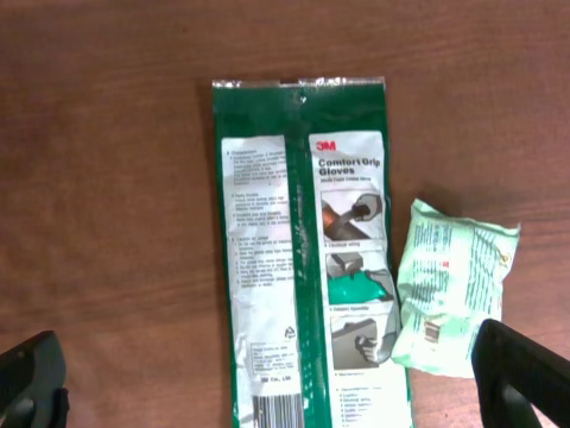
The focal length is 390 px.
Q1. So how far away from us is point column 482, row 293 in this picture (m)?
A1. 0.285m

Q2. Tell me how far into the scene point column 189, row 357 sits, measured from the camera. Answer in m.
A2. 0.295m

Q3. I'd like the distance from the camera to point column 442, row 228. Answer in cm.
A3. 28.8cm

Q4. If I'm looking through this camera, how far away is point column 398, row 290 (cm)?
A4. 29.9cm

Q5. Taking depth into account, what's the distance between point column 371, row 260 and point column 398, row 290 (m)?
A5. 0.031m

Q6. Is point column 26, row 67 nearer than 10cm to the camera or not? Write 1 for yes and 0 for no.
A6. 0

